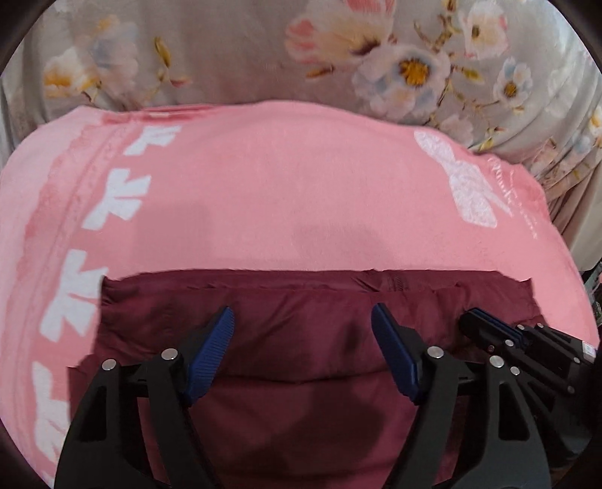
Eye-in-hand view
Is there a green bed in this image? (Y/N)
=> N
Where in the image can you see a floral sheet? It may not be in the frame, in which case answer "absent".
=> x=226, y=53
At what distance from the camera does the pink blanket @ x=301, y=196 appear? No need to be exact. Write numbers in words. It may not be in the frame, in which case answer "absent".
=> twenty-eight centimetres
